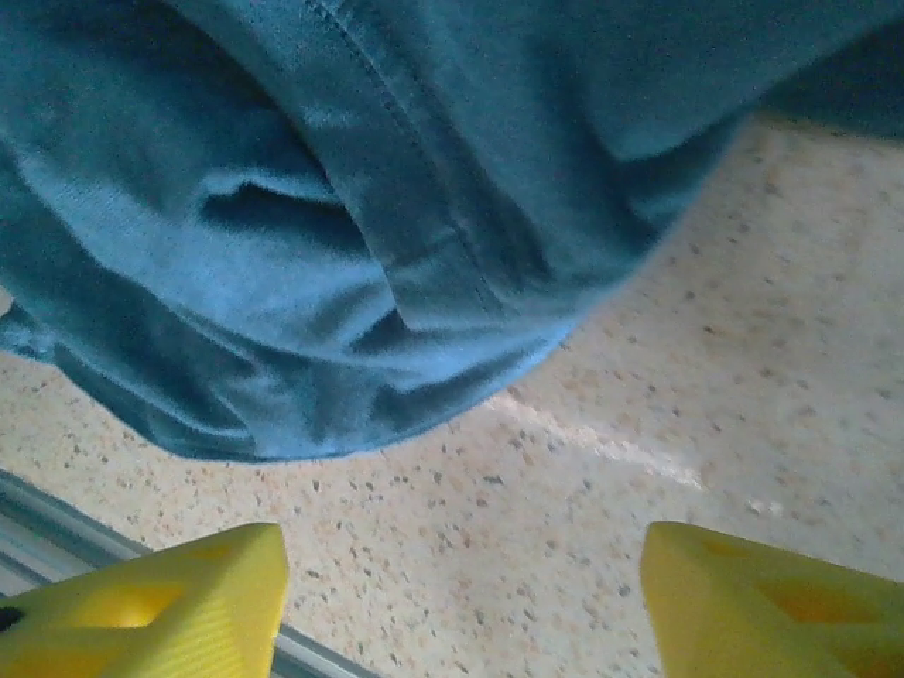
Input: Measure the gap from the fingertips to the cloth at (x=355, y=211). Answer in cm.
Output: Around 6.4 cm, I'd say.
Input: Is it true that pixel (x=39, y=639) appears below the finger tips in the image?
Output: Yes.
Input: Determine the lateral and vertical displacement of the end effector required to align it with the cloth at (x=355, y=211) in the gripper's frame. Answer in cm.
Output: Go 2.0 cm to the left and 4.9 cm up.
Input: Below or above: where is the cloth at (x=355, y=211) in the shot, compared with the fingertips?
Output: In the shot, the cloth at (x=355, y=211) is above the fingertips.
